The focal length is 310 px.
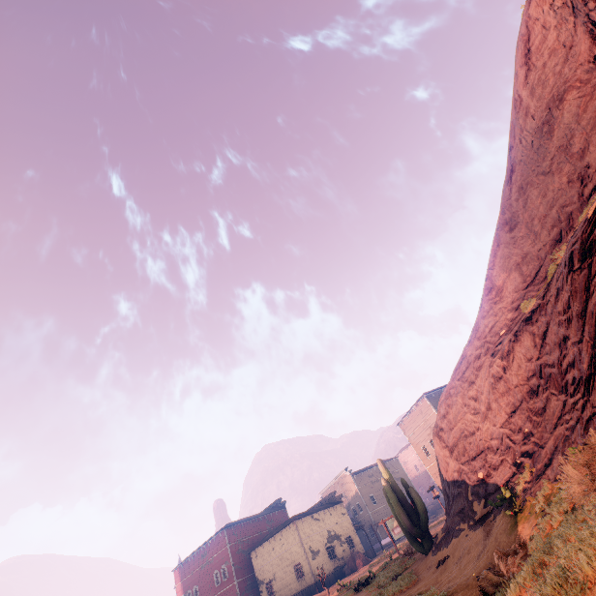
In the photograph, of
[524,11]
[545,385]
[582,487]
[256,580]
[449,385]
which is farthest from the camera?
[256,580]

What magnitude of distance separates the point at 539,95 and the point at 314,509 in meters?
48.6

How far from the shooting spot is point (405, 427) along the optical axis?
41.9m

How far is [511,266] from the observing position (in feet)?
45.0

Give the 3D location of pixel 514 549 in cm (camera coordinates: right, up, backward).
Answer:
(381, -443, -542)

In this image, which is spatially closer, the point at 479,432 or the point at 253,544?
the point at 479,432

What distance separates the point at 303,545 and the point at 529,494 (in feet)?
125

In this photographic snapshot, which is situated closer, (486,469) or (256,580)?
(486,469)

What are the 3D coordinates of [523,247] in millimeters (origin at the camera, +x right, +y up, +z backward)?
(9544, 2134, -13056)

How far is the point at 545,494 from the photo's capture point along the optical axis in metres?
7.01

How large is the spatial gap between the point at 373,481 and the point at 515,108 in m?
61.7

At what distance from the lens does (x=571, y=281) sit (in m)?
7.92

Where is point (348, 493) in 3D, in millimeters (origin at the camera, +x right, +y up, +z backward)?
(9489, -36635, -57636)

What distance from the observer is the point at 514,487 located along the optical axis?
904 cm

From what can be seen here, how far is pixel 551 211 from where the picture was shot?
11.3 meters

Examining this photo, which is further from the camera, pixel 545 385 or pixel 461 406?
pixel 461 406

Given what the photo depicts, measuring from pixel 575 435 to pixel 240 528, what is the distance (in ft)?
167

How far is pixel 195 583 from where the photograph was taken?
4516cm

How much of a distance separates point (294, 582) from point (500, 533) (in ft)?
130

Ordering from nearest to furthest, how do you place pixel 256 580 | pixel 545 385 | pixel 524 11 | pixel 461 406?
pixel 545 385 → pixel 524 11 → pixel 461 406 → pixel 256 580

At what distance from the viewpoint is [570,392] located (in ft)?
25.0

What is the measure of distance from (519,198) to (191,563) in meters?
61.7

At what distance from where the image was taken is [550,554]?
14.4 ft
